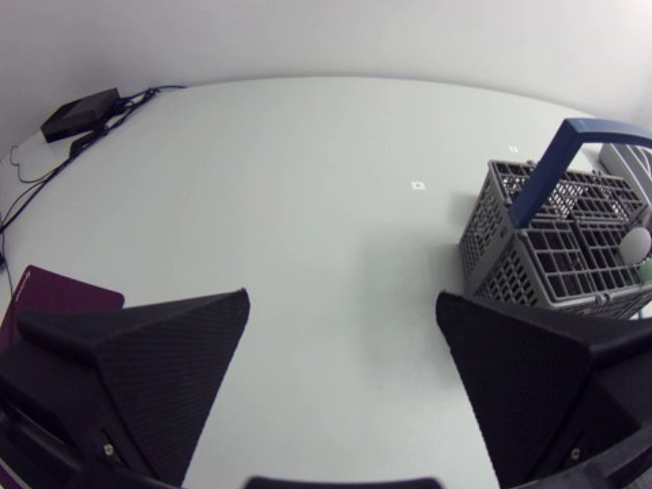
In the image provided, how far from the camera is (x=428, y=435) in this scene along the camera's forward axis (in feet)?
0.71

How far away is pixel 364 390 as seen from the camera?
0.809 feet

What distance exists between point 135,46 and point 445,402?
0.90 meters

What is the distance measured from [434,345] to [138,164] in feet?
1.71

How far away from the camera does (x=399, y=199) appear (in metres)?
0.38

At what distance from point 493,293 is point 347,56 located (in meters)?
0.59

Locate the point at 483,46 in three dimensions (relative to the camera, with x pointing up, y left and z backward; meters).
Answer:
(0.454, -0.364, -0.539)

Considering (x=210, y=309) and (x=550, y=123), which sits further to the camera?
(x=550, y=123)

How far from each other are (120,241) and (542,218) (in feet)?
1.55

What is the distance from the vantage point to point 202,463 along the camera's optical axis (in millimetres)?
202

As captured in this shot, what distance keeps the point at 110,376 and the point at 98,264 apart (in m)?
0.38

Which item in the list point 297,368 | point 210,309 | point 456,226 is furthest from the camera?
point 456,226

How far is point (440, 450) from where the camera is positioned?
0.21m

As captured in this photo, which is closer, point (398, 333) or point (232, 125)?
point (398, 333)

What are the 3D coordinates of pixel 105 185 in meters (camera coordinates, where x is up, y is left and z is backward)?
(0.091, 0.378, -0.422)

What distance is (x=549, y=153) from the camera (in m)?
0.16

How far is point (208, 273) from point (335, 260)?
140mm

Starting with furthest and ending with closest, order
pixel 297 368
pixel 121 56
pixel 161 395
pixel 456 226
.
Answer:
pixel 121 56
pixel 456 226
pixel 297 368
pixel 161 395

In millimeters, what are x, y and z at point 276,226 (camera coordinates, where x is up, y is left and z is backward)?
(20, 58, -360)

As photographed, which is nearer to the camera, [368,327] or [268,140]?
[368,327]

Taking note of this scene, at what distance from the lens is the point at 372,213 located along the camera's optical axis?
0.37 meters

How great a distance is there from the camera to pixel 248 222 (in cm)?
36.4

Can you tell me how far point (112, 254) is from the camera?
33.7 cm
